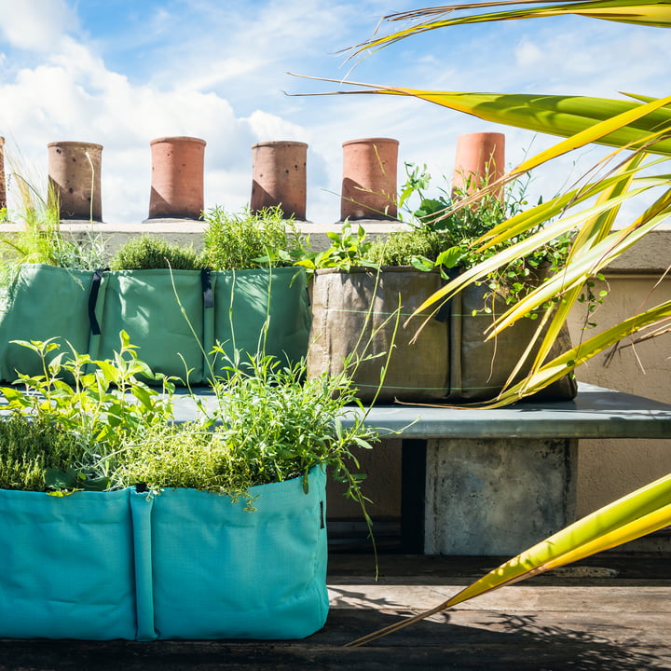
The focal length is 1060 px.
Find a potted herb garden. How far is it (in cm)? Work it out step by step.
Position in the image: (406, 284)
Opposite edges: (309, 346), (567, 253)
Apparent size = √((567 - 309)² + (346 - 253)²) = 274 px
True size ≈ 62.1 cm
Depth = focal length × true size / apparent size = 1060 × 62.1 / 274 = 240.2 cm
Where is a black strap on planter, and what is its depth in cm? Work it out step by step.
Position in the image: (94, 300)
Opposite edges: (93, 335), (98, 268)
Apparent size = √((98 - 93)² + (335 - 268)²) = 67 px
True size ≈ 17.0 cm
Depth = focal length × true size / apparent size = 1060 × 17.0 / 67 = 269.0 cm
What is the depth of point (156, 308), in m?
2.662
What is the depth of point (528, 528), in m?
2.403
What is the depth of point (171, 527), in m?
1.887
